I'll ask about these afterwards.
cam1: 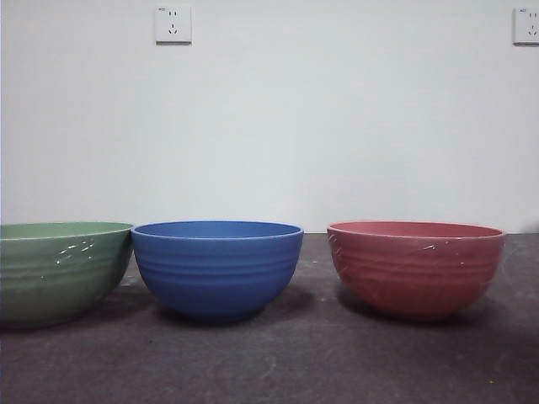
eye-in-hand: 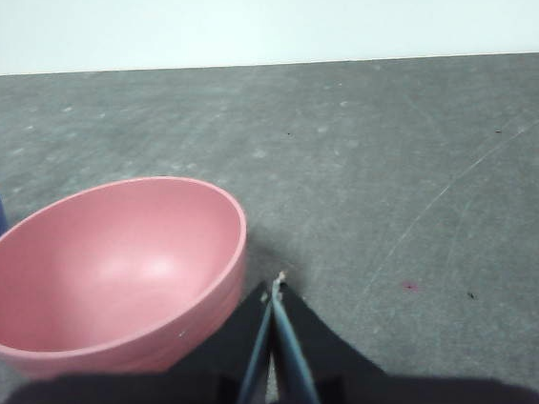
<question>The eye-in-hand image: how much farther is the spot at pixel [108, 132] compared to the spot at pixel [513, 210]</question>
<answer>23.5 centimeters</answer>
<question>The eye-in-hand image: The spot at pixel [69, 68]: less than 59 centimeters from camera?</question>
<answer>no</answer>
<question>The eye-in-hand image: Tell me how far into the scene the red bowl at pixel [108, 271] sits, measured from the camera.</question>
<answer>30.0 centimeters</answer>
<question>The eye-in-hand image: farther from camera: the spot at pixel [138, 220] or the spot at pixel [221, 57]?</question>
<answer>the spot at pixel [221, 57]</answer>
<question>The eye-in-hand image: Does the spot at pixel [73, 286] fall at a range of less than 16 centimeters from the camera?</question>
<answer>no</answer>
